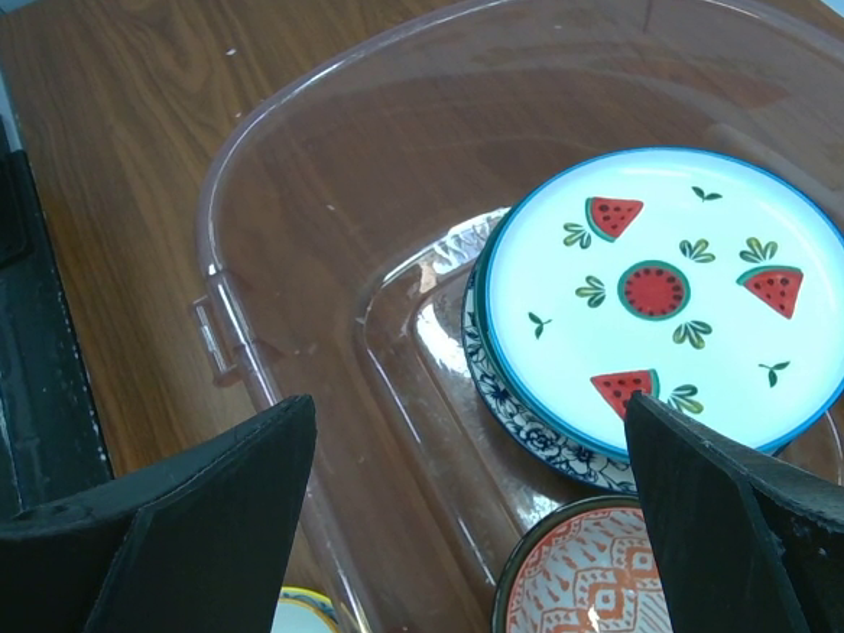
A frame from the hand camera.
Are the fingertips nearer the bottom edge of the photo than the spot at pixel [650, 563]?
no

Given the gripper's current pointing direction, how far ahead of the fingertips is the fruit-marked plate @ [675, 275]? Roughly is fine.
roughly 16 cm

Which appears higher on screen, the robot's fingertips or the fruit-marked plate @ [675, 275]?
the fruit-marked plate @ [675, 275]

